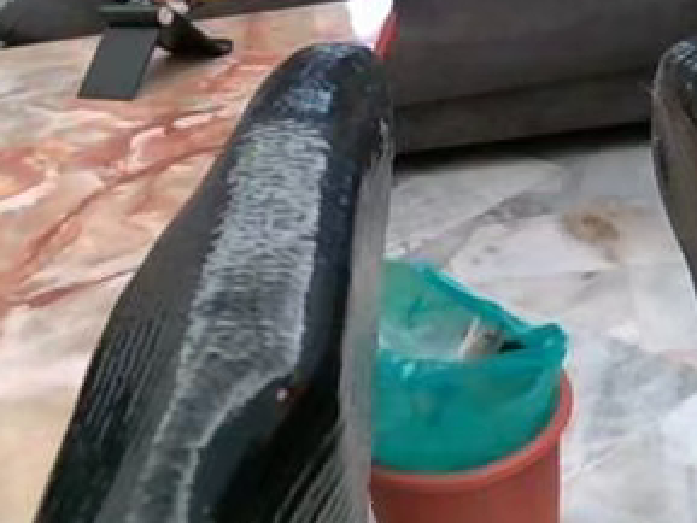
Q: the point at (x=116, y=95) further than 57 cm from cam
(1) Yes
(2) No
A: 1
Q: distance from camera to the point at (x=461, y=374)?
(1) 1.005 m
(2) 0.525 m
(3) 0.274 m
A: 1
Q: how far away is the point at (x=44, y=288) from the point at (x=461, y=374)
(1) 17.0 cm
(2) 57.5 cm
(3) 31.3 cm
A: 2
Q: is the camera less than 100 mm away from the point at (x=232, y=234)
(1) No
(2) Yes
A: 2
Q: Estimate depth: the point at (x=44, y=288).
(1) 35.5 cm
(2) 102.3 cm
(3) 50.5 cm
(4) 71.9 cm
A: 3
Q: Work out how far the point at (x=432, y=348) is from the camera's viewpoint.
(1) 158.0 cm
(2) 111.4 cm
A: 2
